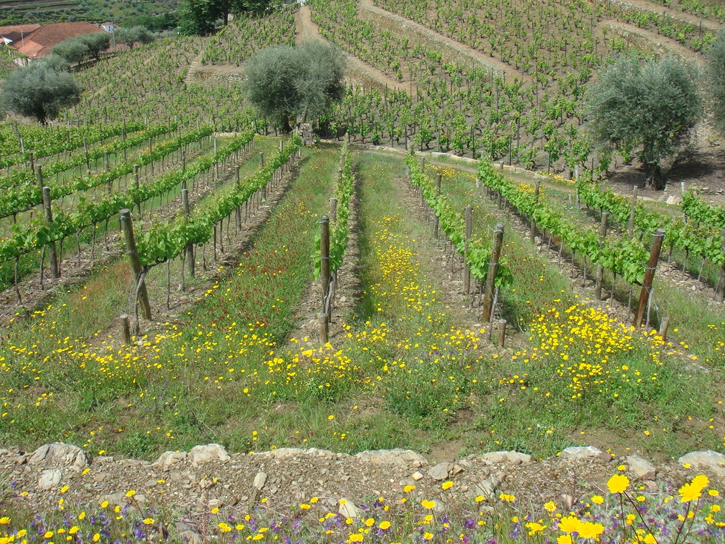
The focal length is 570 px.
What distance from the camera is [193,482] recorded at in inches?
220

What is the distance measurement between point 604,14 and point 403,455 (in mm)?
50018

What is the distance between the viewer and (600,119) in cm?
2552

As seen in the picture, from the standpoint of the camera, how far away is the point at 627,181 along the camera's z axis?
25.9 metres

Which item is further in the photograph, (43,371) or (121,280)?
(121,280)

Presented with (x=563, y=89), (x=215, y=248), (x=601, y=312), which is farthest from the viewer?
(x=563, y=89)

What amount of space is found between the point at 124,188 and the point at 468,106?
23728 mm

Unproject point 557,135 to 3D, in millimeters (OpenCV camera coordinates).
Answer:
(10164, -7107, 29625)

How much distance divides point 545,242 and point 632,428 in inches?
384

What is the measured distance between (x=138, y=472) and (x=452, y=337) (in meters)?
5.08

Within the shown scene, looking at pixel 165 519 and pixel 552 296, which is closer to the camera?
pixel 165 519

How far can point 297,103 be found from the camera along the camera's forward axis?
37000mm

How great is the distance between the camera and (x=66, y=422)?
702 centimetres

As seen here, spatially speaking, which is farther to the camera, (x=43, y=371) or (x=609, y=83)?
(x=609, y=83)

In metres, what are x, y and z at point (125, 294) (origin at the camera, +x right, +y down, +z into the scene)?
(-4.63, 0.43, 11.11)

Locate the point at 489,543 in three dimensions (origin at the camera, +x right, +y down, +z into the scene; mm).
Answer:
(872, 1858, 3895)

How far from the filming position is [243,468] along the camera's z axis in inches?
230

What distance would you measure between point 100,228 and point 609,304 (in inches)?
522

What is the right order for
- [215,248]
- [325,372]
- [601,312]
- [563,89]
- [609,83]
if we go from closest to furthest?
[325,372]
[601,312]
[215,248]
[609,83]
[563,89]

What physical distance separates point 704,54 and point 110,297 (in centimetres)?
2913

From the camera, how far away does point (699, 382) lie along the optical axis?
24.8ft

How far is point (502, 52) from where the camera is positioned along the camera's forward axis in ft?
140

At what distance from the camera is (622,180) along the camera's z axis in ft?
85.7
